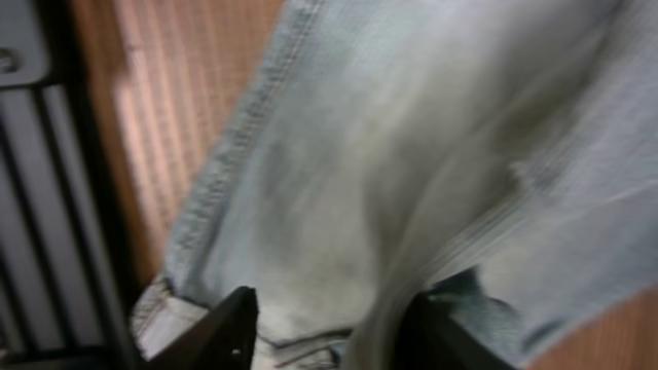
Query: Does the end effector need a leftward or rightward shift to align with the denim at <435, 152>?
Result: To line up with the denim at <435, 152>, the gripper must shift right.
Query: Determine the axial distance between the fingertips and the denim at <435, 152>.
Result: Depth-wise, along the approach, the denim at <435, 152> lies in front of the fingers by 0.086 m.
